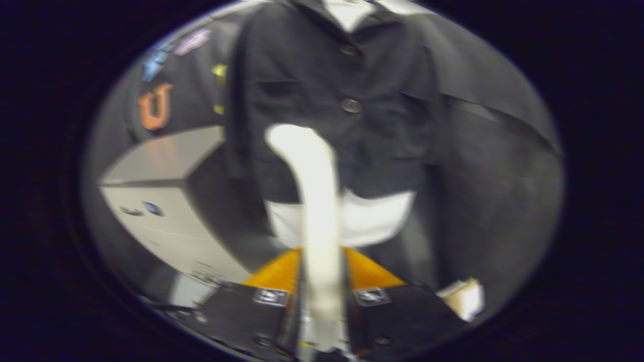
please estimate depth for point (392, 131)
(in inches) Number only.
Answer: 9.7
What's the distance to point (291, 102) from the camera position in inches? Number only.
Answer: 8.0
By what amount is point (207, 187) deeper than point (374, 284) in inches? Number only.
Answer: 5.3
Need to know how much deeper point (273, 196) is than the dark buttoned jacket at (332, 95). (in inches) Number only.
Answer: 2.0
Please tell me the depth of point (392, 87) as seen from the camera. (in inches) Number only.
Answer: 8.1
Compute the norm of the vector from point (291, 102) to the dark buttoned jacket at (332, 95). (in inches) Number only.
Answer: 2.4
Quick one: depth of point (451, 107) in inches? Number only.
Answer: 13.6
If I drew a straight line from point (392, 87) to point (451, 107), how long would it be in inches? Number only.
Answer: 13.7
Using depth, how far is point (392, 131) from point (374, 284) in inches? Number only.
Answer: 10.0
